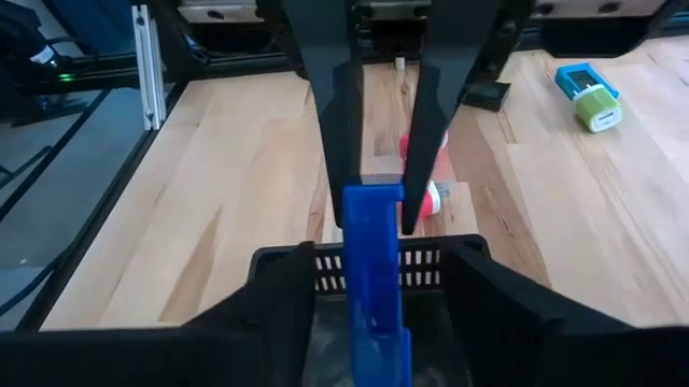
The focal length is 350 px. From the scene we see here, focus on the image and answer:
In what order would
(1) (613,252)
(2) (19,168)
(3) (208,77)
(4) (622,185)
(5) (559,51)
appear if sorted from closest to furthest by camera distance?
(5) (559,51)
(1) (613,252)
(4) (622,185)
(3) (208,77)
(2) (19,168)

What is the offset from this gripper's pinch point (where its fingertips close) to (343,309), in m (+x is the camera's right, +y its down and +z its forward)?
(-0.016, 0.067, 0.148)

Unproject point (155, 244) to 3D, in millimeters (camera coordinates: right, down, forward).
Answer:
(-180, 47, 320)

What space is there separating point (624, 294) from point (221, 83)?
0.498 metres

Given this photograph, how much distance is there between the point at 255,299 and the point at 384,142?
0.315m

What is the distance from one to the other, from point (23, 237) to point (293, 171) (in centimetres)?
28.1

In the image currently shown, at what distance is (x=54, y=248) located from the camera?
0.330m

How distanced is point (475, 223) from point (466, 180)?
0.048 m

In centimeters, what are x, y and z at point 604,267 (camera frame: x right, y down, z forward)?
(18.5, 5.4, 25.3)

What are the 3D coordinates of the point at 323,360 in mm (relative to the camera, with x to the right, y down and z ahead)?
(-19, 114, 236)

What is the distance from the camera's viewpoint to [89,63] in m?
0.540

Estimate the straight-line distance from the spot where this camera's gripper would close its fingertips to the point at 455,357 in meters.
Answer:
0.159

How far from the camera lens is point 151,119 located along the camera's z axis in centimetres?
44.1

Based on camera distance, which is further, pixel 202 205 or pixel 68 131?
pixel 68 131

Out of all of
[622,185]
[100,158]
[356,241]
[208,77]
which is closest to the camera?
[356,241]

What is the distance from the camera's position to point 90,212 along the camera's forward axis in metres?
0.355

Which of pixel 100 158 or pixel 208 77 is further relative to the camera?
pixel 208 77

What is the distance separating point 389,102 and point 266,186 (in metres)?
0.174

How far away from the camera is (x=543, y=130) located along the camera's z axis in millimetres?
348

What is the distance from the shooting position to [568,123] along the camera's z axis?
1.150ft

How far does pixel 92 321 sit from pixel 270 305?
29.9 centimetres

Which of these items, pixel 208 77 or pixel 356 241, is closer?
pixel 356 241

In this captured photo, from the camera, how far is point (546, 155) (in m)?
0.327

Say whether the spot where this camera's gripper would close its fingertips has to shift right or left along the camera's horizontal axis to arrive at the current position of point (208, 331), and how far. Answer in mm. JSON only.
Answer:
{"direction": "left", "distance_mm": 28}

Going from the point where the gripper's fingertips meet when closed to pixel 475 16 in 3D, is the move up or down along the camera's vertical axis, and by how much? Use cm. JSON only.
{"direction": "up", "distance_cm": 6.9}

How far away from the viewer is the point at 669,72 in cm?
37.9

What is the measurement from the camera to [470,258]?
9.0 cm
